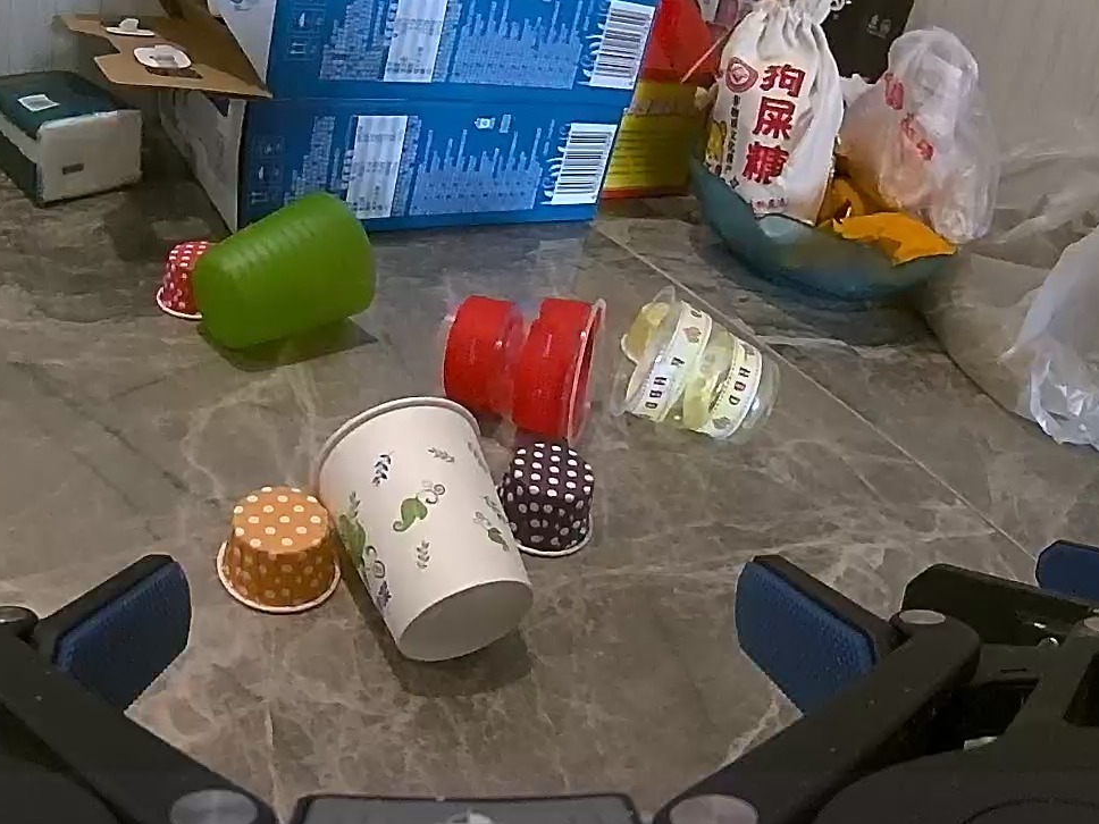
Operator: Planning a pinch grasp on the white paper cup located at <422, 524>: how wide is it? (Unit: centimeters)
Robot: ~5.8 centimeters.
Operator: The orange cup located at <280, 549> width? (Unit: centimeters)
Robot: ~4.5 centimeters.
Operator: depth of the bench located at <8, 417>
(Unit: centimeters)
Robot: ~37.1 centimeters.
Operator: Estimate the physical length of the white paper cup located at <422, 524> from the picture. (Unit: centimeters)
Robot: ~9.9 centimeters.
Operator: Tell me how far into the scene the white paper cup located at <422, 524> sits, measured from the camera. (Unit: centimeters)
Robot: ~29.2 centimeters.
Operator: What distance separates the orange cup located at <280, 549> from the camera? (Unit: centimeters)
Robot: ~30.3 centimeters.
